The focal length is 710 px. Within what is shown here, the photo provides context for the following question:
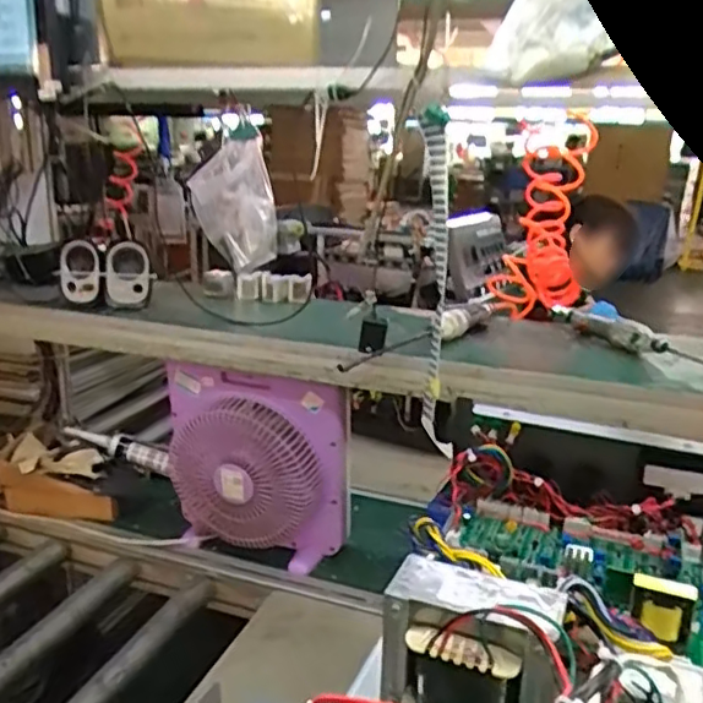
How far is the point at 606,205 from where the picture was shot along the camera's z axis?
6.284ft

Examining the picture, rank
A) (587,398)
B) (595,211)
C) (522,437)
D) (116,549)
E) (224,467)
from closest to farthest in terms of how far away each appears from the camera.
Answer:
1. (522,437)
2. (587,398)
3. (224,467)
4. (116,549)
5. (595,211)

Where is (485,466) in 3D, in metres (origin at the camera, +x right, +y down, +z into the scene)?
(0.138, 0.118, 0.730)

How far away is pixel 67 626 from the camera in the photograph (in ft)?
3.607

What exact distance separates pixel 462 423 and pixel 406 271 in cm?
100.5

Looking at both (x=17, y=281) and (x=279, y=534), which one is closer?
(x=279, y=534)

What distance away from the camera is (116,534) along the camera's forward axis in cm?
130.7

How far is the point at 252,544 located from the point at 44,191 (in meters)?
0.859

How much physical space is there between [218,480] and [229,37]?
2.181ft

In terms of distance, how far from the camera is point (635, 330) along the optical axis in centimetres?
104.5

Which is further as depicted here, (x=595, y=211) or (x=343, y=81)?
(x=595, y=211)

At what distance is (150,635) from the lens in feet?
3.559

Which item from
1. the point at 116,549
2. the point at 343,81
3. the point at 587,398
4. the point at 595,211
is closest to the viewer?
the point at 343,81

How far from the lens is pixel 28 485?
1313 millimetres

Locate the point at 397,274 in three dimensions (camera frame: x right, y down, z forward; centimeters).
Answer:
(11.2, -18.7, 172.7)

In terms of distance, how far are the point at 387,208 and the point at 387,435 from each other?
53.8cm

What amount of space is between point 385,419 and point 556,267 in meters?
0.609

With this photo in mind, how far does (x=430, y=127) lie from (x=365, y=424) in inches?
39.81

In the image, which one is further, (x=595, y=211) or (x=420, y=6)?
(x=595, y=211)

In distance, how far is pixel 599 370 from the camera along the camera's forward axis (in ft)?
3.486

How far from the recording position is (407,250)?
1.697m

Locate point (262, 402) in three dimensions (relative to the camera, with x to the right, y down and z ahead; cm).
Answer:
(-14.3, 8.2, 114.4)

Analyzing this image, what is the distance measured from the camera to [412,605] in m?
0.482
